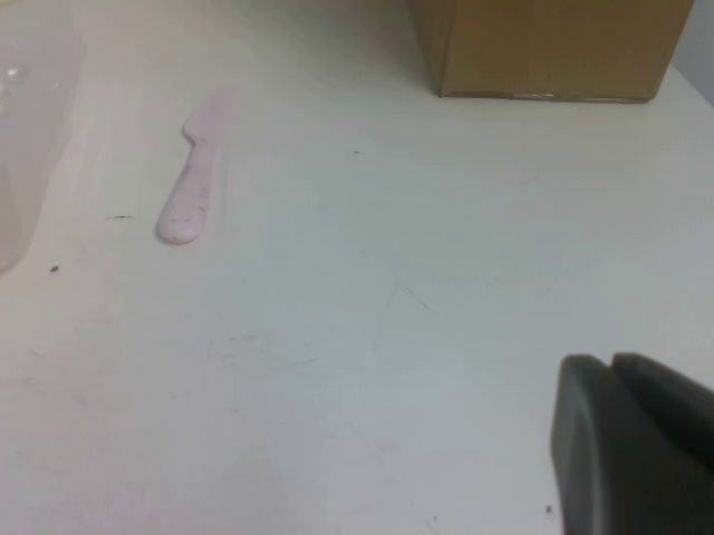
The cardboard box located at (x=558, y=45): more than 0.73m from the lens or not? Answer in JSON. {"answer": false}
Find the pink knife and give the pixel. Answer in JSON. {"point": [198, 167]}
